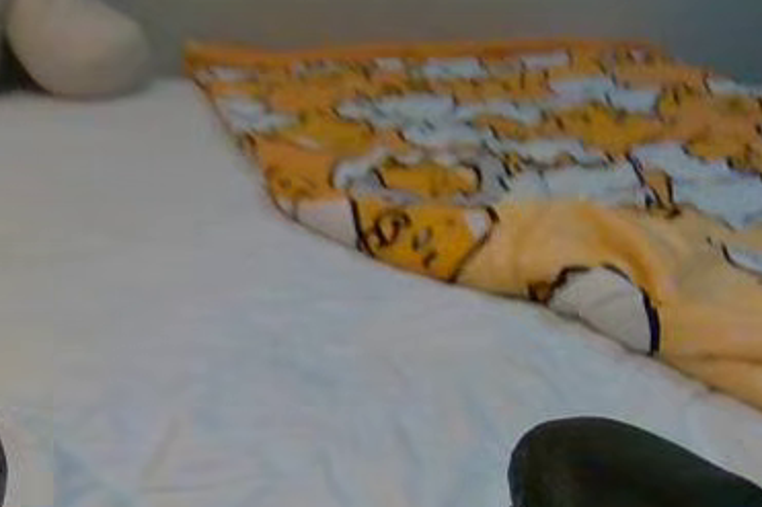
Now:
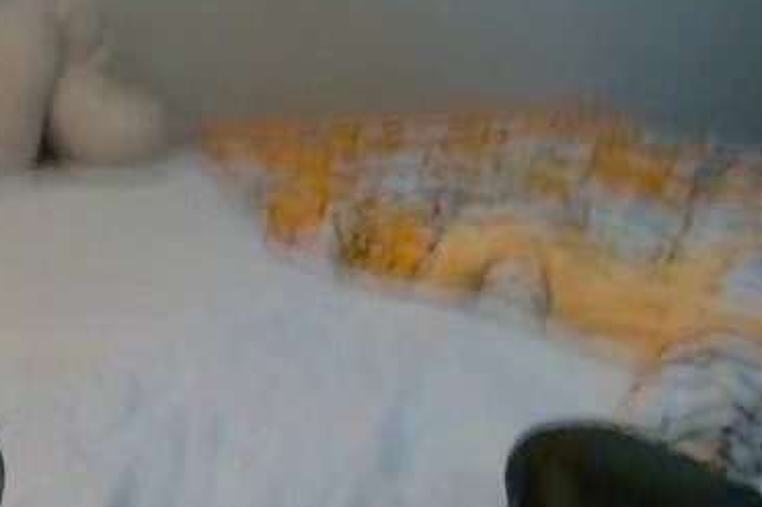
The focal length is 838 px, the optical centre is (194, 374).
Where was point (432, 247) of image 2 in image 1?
[482, 240]
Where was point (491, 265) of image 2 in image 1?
[568, 275]
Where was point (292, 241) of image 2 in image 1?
[297, 217]
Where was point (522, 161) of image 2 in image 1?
[573, 111]
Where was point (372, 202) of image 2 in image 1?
[395, 162]
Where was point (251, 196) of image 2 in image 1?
[244, 148]
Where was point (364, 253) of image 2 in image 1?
[390, 242]
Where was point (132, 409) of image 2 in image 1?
out of view
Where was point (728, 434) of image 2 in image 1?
out of view
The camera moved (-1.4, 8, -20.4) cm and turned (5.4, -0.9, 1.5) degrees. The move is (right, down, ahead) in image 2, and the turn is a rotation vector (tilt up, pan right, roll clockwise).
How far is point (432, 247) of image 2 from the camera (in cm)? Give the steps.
Same point in image 1: (482, 240)
Lens distortion: small
Corrected for the turn = (482, 240) rotated by (-5.4, 0.9, -1.5) degrees = (491, 312)
Disparity in y = 312 - 247 = 65 px
Pixels from centre = 312 - 374 = -62 px
Depth = (focal length × move down - pixels from centre × move ahead) / disparity = (838 × 8 - (-62) × (-20.4)) / 65 = (6704 - 1264.8) / 65 = 5439.2 / 65 = 83.7 cm
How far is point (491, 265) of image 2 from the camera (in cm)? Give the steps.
Same point in image 1: (568, 275)
Lens distortion: small
Corrected for the turn = (568, 275) rotated by (-5.4, 0.9, -1.5) degrees = (579, 344)
Disparity in x = 579 - 491 = 88 px
Pixels from centre = 579 - 194 = 385 px
Depth = (focal length × move right - pixels from centre × move ahead) / disparity = (838 × (-1.4) - 385 × (-20.4)) / 88 = (-1173.2 - (-7854)) / 88 = 6680.8 / 88 = 75.9 cm
